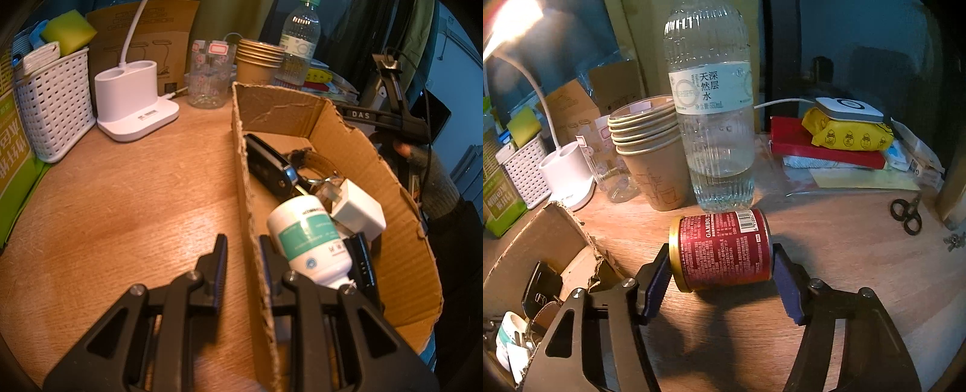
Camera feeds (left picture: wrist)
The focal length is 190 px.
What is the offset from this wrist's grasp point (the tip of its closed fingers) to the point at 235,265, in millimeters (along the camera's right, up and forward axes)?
(-3, -14, -8)

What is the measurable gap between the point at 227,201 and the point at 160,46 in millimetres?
249

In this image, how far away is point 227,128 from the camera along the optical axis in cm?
22.6

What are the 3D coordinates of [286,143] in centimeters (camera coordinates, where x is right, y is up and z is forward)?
(5.8, 6.5, 22.2)

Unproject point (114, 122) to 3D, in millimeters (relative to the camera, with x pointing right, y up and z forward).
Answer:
(-154, 89, 177)

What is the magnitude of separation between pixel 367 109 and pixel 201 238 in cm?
21.7

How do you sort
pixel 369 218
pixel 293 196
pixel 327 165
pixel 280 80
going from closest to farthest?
pixel 369 218
pixel 293 196
pixel 327 165
pixel 280 80

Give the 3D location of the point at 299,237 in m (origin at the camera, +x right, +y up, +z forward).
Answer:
(0.034, -0.024, 0.100)

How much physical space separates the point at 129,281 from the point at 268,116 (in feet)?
0.721

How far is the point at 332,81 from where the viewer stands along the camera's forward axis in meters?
0.493

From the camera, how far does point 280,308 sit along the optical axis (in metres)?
0.064

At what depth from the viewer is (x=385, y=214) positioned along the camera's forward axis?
0.397 ft

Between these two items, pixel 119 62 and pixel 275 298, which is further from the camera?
pixel 119 62

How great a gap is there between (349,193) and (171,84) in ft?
0.957

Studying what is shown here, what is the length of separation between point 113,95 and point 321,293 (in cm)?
25.9

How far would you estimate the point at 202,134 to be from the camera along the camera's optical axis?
209mm

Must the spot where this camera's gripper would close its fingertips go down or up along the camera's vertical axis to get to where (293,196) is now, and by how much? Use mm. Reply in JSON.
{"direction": "up", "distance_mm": 34}

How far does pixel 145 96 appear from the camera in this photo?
0.196 meters

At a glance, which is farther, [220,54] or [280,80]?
[280,80]

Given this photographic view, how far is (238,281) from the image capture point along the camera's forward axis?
0.379 feet

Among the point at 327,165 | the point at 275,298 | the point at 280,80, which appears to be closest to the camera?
the point at 275,298

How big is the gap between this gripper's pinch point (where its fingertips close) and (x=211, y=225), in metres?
0.026

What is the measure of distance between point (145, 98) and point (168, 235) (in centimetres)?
18.7

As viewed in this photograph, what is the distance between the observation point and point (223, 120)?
23.7 centimetres

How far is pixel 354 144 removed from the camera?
0.525 feet

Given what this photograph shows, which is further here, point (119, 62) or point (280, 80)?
point (280, 80)

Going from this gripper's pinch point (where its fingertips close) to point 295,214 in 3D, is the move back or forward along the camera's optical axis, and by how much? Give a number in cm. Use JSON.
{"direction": "back", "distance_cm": 2.4}
